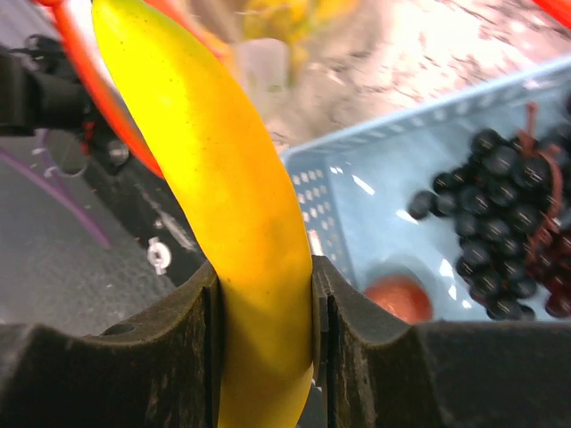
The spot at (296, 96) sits 12.9 in from the camera.
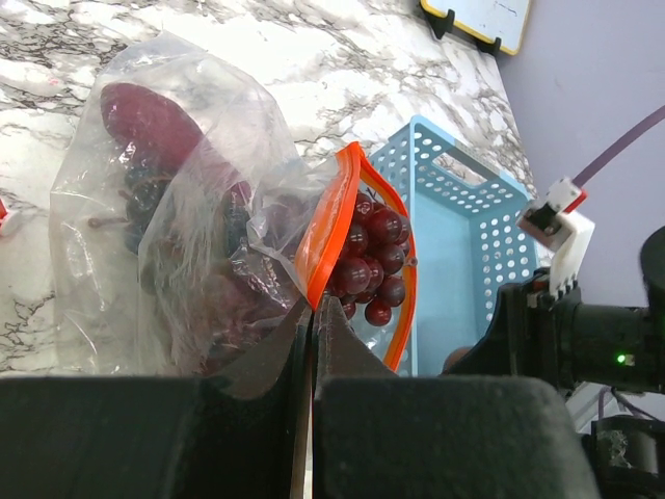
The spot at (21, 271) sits 9.0 in from the camera.
